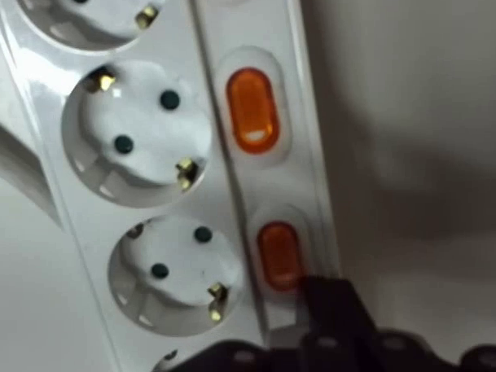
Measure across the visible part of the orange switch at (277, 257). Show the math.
Actual span: about 1.2 cm
Edges: (260, 261), (301, 253)
Span in pixels = sqrt((301 - 260)^2 + (261 - 253)^2) = 42 px
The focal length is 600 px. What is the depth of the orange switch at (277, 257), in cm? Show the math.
Depth = focal length * actual span / span in pixels = 600 * 1.2 / 42 = 17.1 cm
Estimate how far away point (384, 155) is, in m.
0.20
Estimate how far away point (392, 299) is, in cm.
21.7
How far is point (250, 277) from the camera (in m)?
0.17
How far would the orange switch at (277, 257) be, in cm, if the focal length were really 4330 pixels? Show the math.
Depth = focal length * actual span / span in pixels = 4330 * 1.2 / 42 = 123.7 cm
